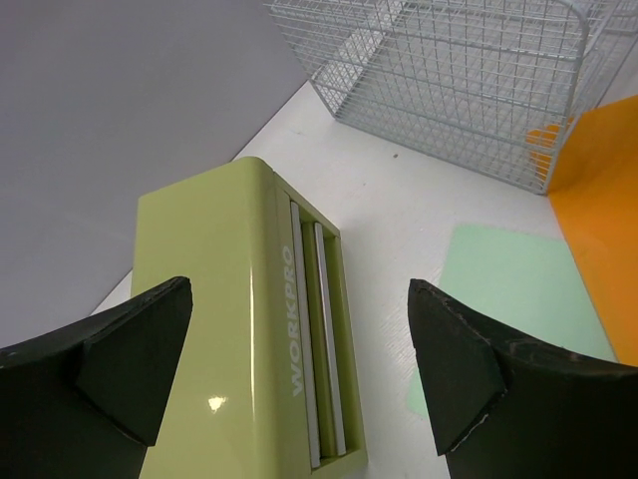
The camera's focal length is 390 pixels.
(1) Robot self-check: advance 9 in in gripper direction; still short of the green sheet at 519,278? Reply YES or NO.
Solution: NO.
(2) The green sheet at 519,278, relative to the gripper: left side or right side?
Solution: Horizontally, the green sheet at 519,278 is offset from the gripper to the right.
